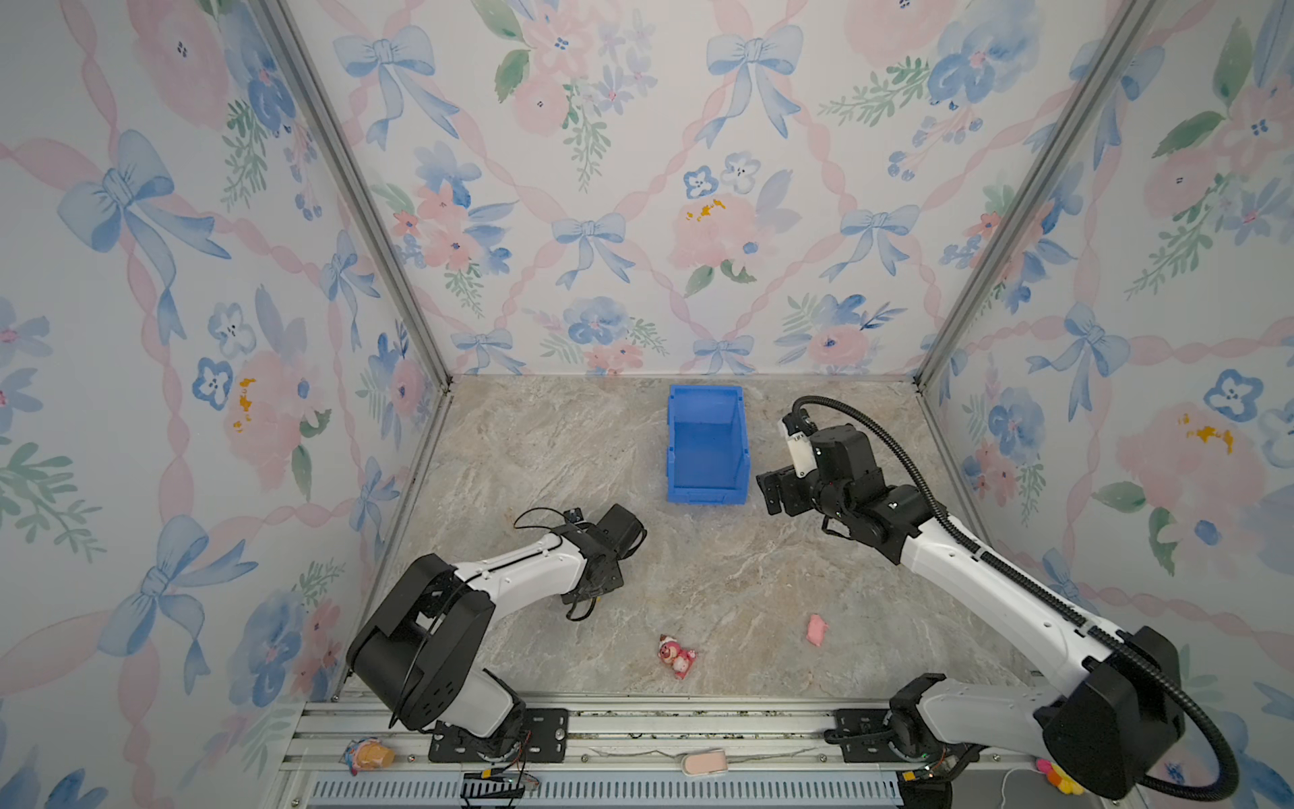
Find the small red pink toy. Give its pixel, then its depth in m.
(681, 659), 0.795 m
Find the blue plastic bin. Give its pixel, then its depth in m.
(699, 416), 1.109 m
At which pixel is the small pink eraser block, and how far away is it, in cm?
(817, 628), 83.7 cm
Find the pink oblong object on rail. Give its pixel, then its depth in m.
(705, 763), 0.713 m
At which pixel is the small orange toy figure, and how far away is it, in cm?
(368, 753), 71.4 cm
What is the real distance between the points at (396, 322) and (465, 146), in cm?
40.0
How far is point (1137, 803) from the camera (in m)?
0.711
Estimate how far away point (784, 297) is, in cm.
109.3
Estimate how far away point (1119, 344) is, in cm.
73.8
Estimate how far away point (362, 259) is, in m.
0.945
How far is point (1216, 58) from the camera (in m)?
0.612
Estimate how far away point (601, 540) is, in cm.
72.4
